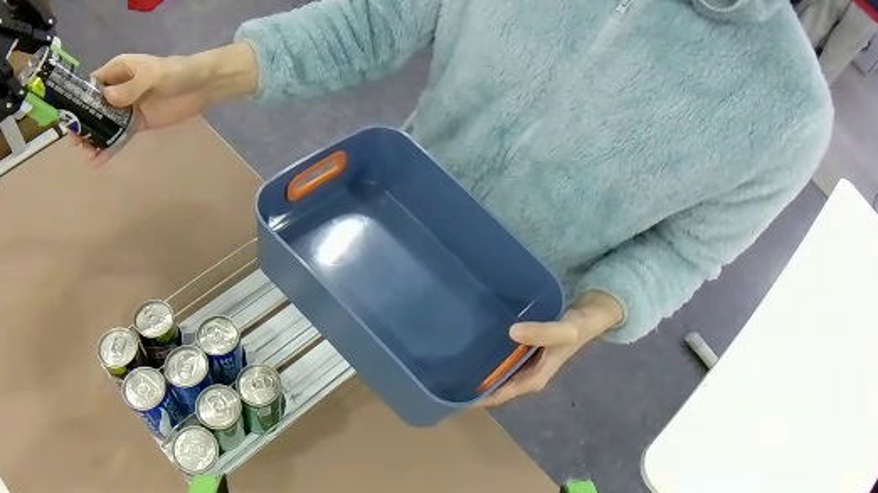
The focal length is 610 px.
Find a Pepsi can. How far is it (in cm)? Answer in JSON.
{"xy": [145, 392], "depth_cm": 64.4}
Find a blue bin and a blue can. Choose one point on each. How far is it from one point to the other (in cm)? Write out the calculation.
Blue bin: pixel (414, 283), depth ≈ 65.8 cm
Blue can: pixel (187, 364), depth ≈ 66.6 cm
Difference in the image plane ≈ 27.3 cm
Depth difference = 66.6 − 65.8 = 0.8 cm
Total distance = √(difference in the image plane² + depth difference²) = √(27.3² + 0.8²) = 27.3 cm
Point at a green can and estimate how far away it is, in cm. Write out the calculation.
Pixel: (261, 394)
Edge pixels: (242, 403), (283, 393)
Apparent size = √((283 − 242)² + (403 − 393)²) = 42 px
Real size ≈ 4.8 cm
Distance from the camera = focal length × real size ÷ apparent size = 610 × 4.8 ÷ 42 = 69.7 cm
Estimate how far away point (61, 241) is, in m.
0.861
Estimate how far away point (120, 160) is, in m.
0.940
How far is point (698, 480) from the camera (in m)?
0.856
